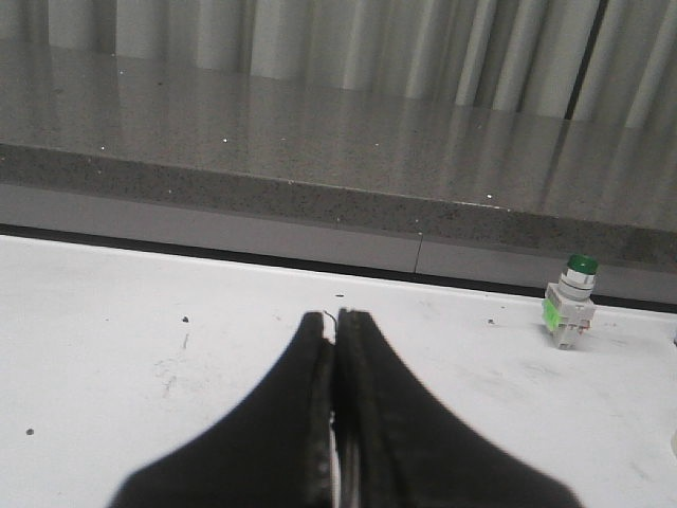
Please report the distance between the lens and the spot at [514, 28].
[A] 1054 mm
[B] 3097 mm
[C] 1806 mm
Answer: A
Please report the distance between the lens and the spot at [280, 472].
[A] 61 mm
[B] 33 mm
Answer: A
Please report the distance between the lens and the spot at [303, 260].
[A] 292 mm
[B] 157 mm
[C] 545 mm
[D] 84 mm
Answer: C
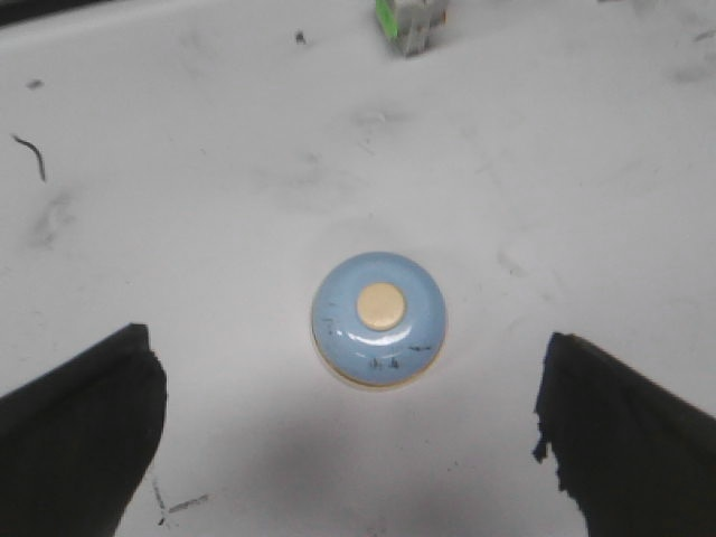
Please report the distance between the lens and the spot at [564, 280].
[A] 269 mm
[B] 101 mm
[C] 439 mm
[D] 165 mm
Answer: A
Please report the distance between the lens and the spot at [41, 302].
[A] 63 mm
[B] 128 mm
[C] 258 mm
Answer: C
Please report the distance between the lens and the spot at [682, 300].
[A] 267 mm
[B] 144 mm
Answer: A
